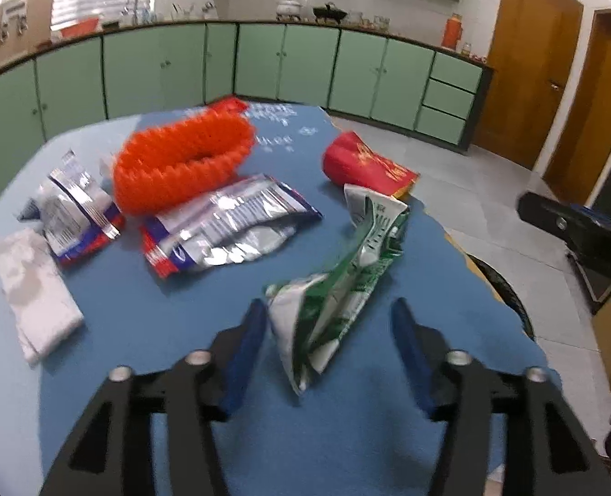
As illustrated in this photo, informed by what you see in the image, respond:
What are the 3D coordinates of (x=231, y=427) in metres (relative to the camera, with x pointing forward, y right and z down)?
(0.109, -0.037, 0.084)

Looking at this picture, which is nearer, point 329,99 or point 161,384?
point 161,384

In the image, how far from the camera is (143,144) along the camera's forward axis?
0.173 metres

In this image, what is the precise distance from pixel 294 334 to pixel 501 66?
2.925m

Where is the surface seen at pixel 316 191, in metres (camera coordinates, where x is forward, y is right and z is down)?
(0.261, 0.010, -0.053)

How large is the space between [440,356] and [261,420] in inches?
3.51

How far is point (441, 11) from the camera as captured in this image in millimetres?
1595

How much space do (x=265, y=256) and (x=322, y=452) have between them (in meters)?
0.129

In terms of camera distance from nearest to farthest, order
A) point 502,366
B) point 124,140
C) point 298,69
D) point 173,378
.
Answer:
point 173,378, point 502,366, point 124,140, point 298,69

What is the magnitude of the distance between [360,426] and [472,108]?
7.504 ft

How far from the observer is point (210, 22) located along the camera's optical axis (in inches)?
61.28

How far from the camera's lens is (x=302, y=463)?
0.100 meters

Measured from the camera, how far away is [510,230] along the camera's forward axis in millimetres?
1201

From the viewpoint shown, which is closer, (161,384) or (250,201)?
(161,384)

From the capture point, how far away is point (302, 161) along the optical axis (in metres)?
0.305

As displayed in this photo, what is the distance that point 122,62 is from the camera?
3.596 ft

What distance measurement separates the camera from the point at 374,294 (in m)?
0.179

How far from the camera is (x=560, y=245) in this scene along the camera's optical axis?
1.169 m

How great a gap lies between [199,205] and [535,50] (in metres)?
3.058

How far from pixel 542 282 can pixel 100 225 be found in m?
1.450

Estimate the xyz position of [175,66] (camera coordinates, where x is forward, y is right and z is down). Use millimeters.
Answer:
(1509, -945, -1251)

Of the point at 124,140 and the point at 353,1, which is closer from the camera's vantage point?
the point at 124,140

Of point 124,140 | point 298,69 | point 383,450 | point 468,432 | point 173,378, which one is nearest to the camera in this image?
point 468,432
